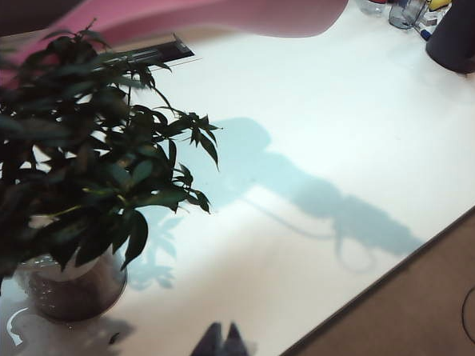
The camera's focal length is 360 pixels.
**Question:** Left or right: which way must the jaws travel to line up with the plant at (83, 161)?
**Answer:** left

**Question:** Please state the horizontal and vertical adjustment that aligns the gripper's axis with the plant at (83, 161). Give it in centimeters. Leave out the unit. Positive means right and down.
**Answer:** -11.3, 2.3

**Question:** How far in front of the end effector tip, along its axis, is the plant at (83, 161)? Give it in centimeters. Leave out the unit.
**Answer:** 16.3

